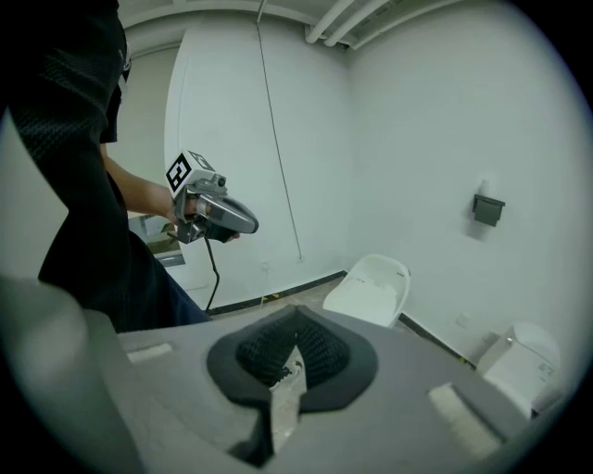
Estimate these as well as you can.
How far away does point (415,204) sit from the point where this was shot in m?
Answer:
0.863 m
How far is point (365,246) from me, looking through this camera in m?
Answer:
1.374 m
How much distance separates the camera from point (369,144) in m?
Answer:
1.112 m
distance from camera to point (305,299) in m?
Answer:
1.387 m
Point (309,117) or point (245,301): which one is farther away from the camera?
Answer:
point (245,301)
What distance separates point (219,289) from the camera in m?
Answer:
1.126 m
